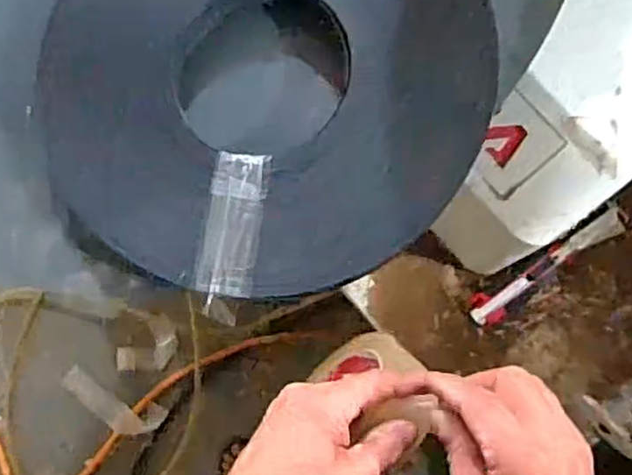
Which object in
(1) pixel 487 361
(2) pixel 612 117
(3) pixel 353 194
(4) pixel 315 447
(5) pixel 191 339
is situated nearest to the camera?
(4) pixel 315 447

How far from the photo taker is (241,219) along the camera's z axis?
50.5cm

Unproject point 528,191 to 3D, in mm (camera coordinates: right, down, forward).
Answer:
(180, -36, 622)

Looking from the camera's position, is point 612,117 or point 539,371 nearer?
point 612,117

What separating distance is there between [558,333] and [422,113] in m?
0.432

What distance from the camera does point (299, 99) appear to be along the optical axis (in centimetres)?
53.8

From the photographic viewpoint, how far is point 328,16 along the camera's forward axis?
535 millimetres

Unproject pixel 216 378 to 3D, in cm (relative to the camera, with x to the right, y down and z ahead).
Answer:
(-22.3, 31.2, 147.1)

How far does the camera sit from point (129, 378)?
58.54 inches

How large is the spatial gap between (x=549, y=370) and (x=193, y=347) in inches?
33.18

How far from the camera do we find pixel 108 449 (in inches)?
57.66

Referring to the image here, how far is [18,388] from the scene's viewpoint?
146.3 cm

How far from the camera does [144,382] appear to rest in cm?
148.9

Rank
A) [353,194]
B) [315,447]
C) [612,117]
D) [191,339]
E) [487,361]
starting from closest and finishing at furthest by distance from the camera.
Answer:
[315,447] < [353,194] < [612,117] < [487,361] < [191,339]

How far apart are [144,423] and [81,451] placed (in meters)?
0.156

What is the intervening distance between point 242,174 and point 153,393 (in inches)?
43.48

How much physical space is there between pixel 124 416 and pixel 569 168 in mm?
1184

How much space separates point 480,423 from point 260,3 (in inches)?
14.12

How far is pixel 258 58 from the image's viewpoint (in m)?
0.550

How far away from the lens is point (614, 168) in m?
0.581

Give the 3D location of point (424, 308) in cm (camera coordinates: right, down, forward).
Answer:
(12.7, 8.9, 84.1)

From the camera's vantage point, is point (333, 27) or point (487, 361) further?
point (487, 361)

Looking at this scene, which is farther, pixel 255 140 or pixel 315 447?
pixel 255 140
